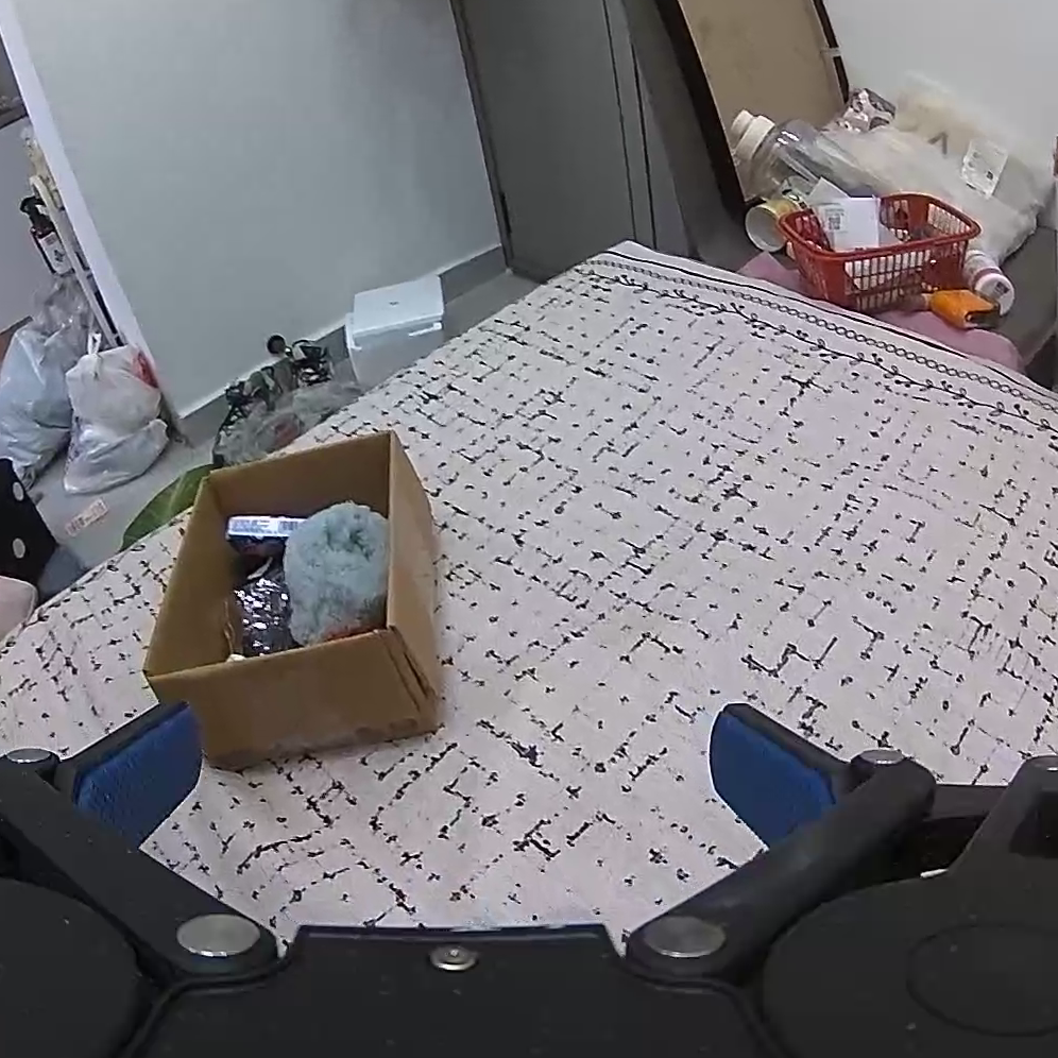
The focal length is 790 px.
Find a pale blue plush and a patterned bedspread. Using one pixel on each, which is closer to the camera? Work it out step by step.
Pale blue plush: pixel (338, 551), depth ≈ 48.8 cm
Patterned bedspread: pixel (704, 490), depth ≈ 57.0 cm
Comparison: 48.8 < 57.0
Closer: pale blue plush
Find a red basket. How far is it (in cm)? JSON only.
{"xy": [869, 278], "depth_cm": 70.2}
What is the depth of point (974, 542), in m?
0.45
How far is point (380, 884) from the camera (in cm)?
38.9
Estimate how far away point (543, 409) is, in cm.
68.9
